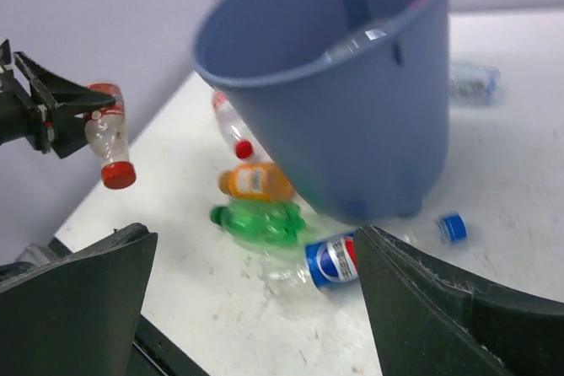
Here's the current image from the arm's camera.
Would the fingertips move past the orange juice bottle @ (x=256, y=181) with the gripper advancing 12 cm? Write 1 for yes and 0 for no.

0

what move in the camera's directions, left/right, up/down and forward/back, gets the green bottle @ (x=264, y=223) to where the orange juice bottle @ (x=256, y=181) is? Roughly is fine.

1 cm left, 6 cm up and 4 cm forward.

